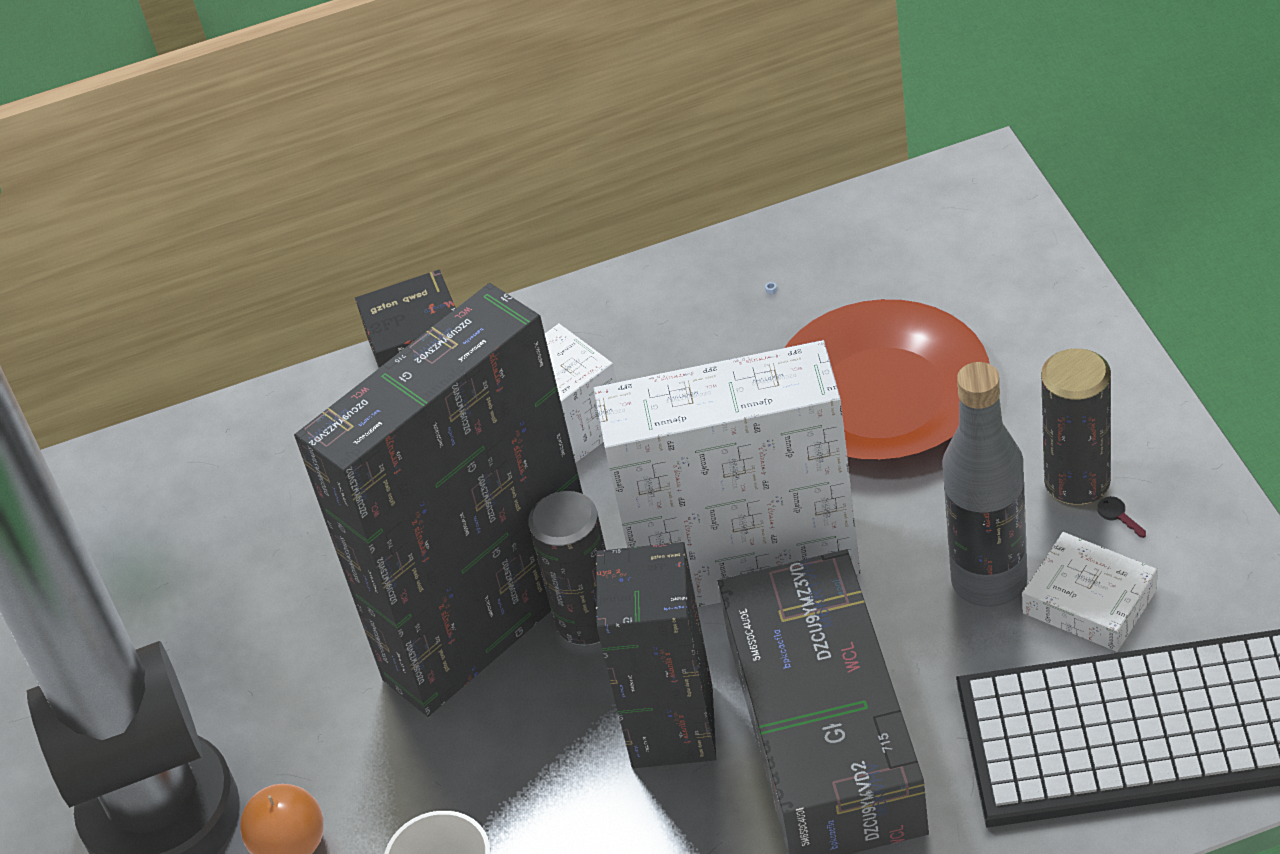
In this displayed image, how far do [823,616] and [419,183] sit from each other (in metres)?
0.861

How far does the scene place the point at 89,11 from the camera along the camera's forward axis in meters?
4.209

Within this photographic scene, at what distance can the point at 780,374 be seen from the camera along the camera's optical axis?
185.6cm

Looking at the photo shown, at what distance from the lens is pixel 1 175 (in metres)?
2.374

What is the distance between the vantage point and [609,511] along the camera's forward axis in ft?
6.770

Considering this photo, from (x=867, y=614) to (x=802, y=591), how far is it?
0.179 feet

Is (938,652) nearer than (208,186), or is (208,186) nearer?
(938,652)

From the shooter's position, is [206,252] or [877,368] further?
[206,252]

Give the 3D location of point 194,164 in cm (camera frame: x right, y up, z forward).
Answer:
(-43.5, 25.7, 243.8)

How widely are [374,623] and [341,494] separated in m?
0.168

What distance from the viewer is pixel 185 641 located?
6.670 ft

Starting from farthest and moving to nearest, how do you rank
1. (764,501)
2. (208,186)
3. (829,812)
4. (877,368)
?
(208,186), (877,368), (764,501), (829,812)

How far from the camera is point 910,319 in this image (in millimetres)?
2140

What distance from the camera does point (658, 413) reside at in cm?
184.6

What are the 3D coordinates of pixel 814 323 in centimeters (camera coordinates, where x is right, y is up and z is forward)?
(15.0, 8.9, 214.4)

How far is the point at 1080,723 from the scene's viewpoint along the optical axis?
1841mm

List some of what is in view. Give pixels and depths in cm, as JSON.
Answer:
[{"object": "key", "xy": [1118, 512], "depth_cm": 198.5}, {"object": "can", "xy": [1076, 425], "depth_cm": 192.5}]

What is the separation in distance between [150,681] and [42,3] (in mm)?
2697
